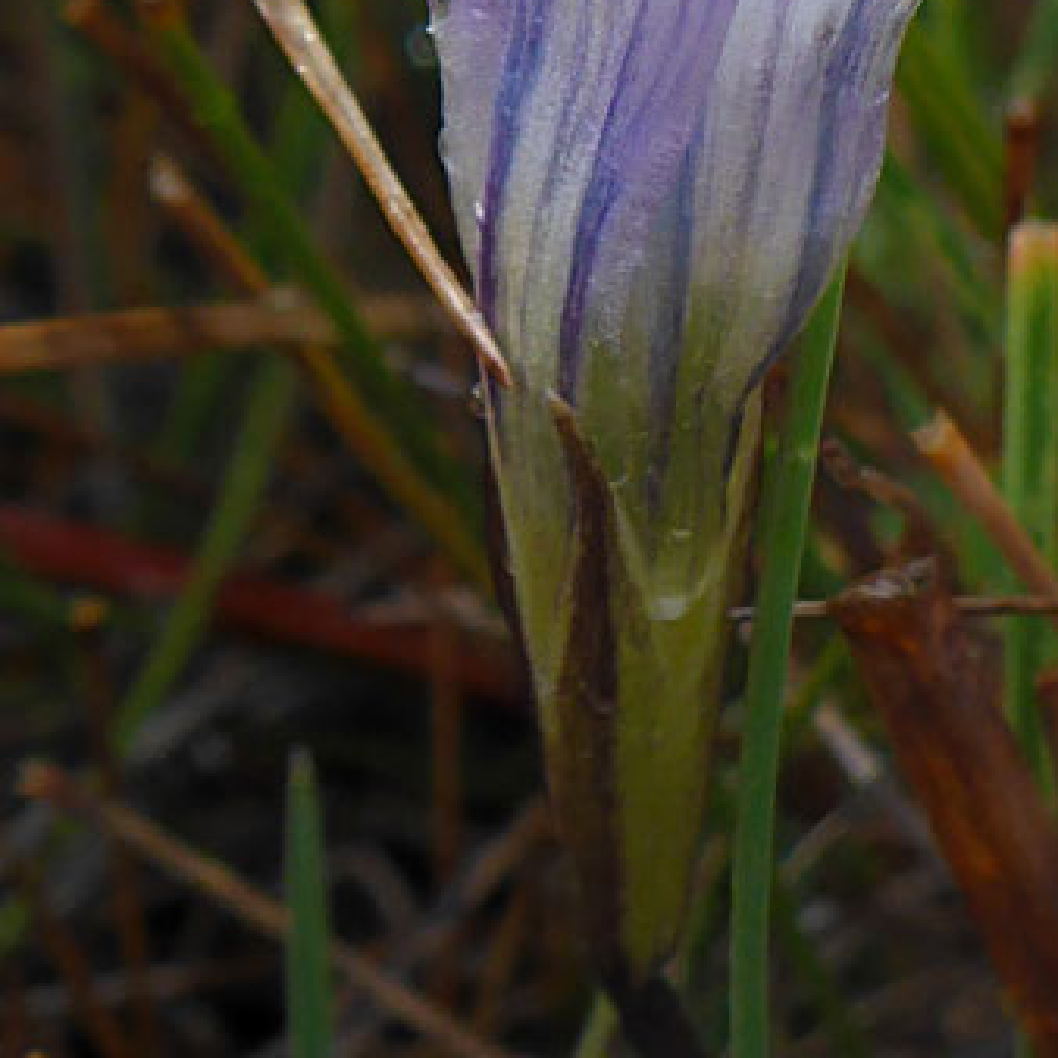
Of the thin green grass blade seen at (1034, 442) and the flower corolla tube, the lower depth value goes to the flower corolla tube.
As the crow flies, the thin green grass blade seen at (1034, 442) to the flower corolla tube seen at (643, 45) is 0.027 m.
